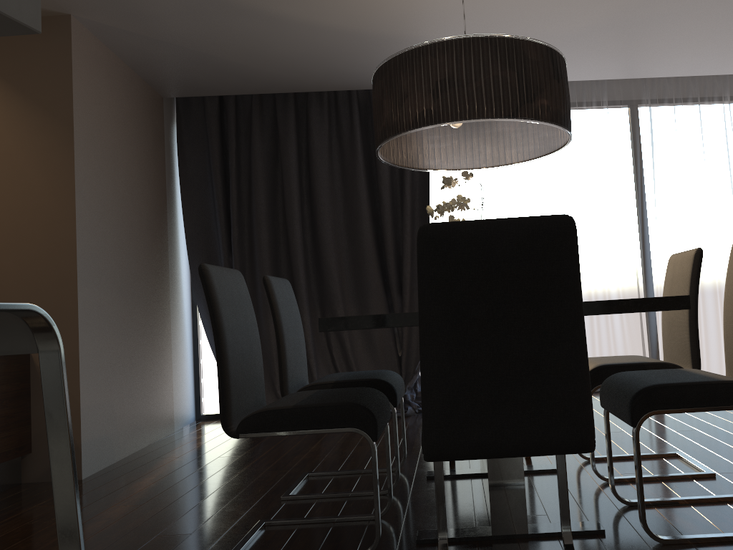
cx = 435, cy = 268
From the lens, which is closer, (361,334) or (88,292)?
(88,292)

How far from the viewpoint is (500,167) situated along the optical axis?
295 cm

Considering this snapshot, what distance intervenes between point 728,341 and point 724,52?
3089mm

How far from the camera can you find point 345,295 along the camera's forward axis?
16.5 ft

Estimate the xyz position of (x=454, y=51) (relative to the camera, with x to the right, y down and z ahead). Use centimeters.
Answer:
(7, -77, 222)

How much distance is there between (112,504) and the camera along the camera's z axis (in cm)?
277

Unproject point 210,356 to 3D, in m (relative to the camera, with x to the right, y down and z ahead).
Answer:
(-1.86, 0.72, 5.18)

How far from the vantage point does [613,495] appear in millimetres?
2463

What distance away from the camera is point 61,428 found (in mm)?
831

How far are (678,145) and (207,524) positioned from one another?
4.78 m

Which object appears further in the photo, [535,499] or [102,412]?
[102,412]

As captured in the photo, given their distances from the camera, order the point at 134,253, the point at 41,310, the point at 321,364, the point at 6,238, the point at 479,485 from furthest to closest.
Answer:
1. the point at 321,364
2. the point at 134,253
3. the point at 6,238
4. the point at 479,485
5. the point at 41,310

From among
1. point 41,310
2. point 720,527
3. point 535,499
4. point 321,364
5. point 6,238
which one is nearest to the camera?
point 41,310

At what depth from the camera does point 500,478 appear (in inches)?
81.8

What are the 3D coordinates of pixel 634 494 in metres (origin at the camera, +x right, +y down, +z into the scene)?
(0.77, 0.88, 2.46)

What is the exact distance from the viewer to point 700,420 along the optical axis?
12.6 feet

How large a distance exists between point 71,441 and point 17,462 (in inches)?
119

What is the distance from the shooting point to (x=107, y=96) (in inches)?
151

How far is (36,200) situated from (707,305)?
195 inches

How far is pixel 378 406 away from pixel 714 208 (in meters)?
4.37

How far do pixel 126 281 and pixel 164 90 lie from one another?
155cm

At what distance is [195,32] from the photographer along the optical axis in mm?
3751

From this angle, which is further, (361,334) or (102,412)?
(361,334)
